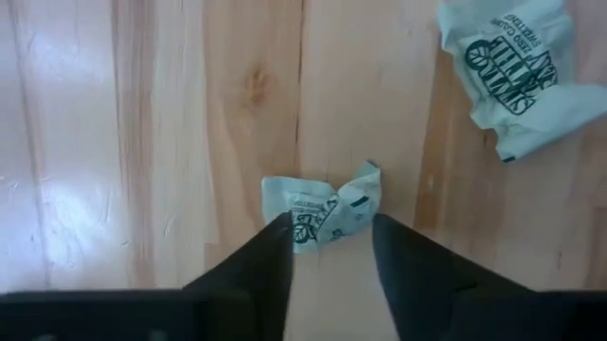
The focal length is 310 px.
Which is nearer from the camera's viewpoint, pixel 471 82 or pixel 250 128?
pixel 471 82

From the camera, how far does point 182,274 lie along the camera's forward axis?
14.6 cm

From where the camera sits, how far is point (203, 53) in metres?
0.12

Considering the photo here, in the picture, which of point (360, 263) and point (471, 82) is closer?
point (471, 82)

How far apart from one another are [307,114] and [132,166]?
86 millimetres

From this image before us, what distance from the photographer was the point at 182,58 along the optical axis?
0.12 metres

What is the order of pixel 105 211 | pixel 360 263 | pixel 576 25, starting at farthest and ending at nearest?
pixel 105 211 > pixel 360 263 > pixel 576 25

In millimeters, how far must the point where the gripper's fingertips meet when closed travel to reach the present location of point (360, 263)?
24

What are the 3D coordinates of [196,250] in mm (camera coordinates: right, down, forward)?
(-50, 36, 141)

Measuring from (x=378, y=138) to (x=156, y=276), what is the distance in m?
0.12

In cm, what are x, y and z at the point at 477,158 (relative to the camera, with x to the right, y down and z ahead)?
(5.8, -0.5, 10.3)

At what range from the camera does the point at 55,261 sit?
0.17 metres

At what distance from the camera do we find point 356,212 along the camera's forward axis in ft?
0.35

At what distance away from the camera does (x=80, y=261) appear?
0.16 meters

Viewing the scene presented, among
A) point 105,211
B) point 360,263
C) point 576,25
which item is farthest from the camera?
point 105,211

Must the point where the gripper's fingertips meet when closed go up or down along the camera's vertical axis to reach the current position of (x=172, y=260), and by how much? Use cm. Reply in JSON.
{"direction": "down", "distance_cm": 2.3}

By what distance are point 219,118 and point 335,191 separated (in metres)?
0.06

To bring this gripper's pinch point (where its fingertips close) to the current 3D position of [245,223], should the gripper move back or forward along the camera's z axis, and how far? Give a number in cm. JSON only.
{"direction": "forward", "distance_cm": 2.2}

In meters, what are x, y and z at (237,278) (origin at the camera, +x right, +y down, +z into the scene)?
(-0.014, 0.021, 0.062)

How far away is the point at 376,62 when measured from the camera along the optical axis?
105 mm

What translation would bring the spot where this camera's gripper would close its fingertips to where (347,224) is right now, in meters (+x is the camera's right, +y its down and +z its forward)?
(0.005, -0.001, 0.001)

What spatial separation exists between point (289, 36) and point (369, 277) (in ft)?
0.32

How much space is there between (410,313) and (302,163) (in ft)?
0.21

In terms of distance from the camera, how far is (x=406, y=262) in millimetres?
78

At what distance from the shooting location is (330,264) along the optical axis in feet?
0.41

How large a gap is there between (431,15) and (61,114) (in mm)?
165
